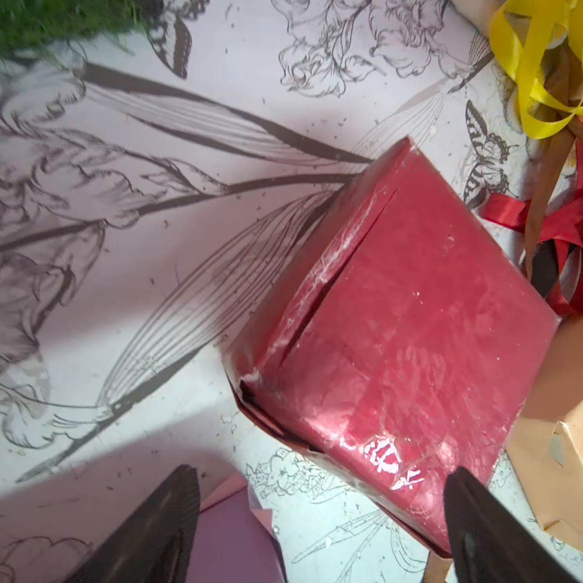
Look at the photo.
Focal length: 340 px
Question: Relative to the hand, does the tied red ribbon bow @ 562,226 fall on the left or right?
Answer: right

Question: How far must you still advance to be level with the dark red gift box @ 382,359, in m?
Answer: 0.057 m

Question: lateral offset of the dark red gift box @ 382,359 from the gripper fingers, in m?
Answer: right by 0.025 m

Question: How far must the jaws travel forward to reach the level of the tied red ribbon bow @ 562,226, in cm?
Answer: 23.7 cm

